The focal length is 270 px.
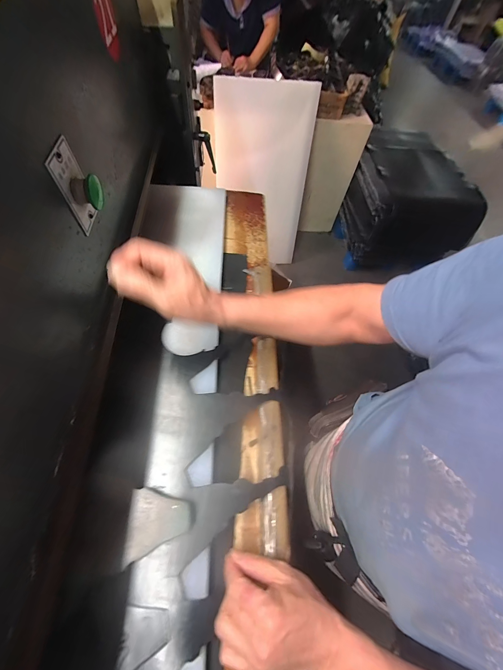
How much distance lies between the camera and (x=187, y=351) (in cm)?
45.0

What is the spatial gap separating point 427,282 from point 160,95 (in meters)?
0.79

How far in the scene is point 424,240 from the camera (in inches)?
59.01

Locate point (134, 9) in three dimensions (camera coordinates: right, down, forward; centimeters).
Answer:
(-25.2, -70.0, 57.1)

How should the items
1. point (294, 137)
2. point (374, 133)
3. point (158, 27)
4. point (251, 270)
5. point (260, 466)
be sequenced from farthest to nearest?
point (374, 133) > point (294, 137) > point (158, 27) > point (251, 270) > point (260, 466)

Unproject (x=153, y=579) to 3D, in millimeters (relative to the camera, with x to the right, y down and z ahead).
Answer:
(-111, 277, 301)

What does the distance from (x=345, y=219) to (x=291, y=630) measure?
76.08 inches

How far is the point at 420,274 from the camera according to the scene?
0.29 m

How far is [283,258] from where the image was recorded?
183.7 cm

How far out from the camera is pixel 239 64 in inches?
59.59

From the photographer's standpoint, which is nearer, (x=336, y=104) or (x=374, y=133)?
(x=336, y=104)

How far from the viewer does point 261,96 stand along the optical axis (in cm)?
125.6

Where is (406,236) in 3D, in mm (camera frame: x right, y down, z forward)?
(877, -559, 1500)

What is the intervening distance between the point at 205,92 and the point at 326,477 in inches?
65.72

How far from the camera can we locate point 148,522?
311mm

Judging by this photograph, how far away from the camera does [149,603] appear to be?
0.958 feet

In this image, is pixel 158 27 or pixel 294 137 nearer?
pixel 158 27

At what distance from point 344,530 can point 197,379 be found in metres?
0.30

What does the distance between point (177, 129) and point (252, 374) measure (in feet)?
2.30

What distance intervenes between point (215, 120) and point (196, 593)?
1740mm

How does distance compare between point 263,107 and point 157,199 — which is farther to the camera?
point 263,107

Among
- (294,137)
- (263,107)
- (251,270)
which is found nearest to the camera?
(251,270)

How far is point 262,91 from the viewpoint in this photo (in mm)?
1237
